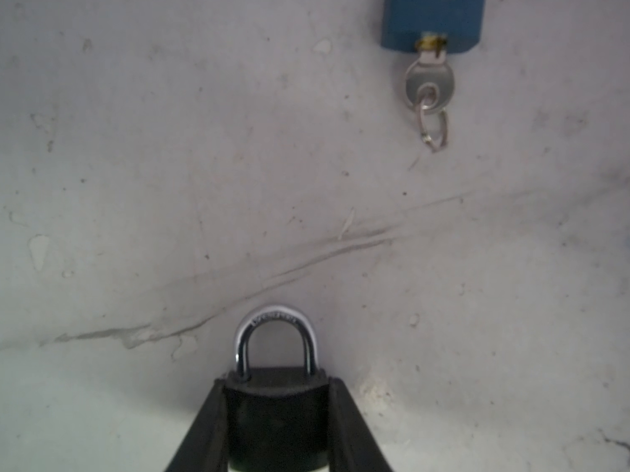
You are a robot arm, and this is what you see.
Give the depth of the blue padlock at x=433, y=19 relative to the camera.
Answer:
Along the camera's viewing axis, the blue padlock at x=433, y=19 is 7.7 centimeters out.
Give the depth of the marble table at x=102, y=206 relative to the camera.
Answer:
Along the camera's viewing axis, the marble table at x=102, y=206 is 8.1 centimeters out.
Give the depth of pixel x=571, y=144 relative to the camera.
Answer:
Along the camera's viewing axis, pixel x=571, y=144 is 9.4 centimeters out.
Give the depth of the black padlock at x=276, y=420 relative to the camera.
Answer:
Along the camera's viewing axis, the black padlock at x=276, y=420 is 8.3 centimeters out.
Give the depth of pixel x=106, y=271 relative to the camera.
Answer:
Along the camera's viewing axis, pixel x=106, y=271 is 8.4 centimeters out.
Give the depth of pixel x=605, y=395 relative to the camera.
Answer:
Along the camera's viewing axis, pixel x=605, y=395 is 10.9 centimeters out.
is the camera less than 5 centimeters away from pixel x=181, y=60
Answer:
No.
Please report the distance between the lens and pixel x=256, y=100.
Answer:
Pixel x=256, y=100 has a depth from the camera of 8.2 centimeters.
